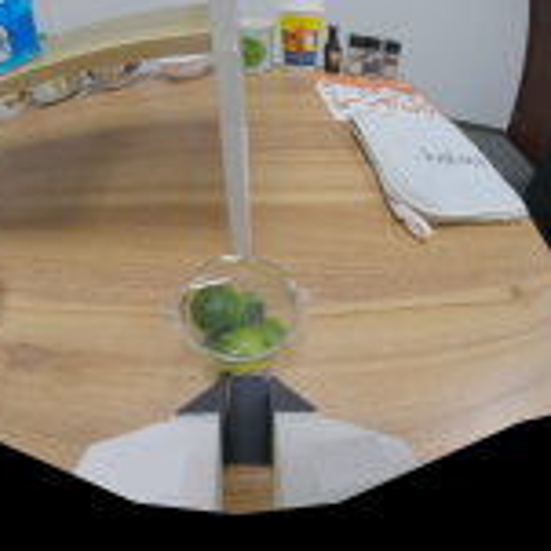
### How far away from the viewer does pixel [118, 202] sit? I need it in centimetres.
About 27.0 cm

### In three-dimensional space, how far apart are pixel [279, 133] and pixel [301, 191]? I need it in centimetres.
About 11.3 cm

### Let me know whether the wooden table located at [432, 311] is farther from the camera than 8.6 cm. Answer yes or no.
Yes

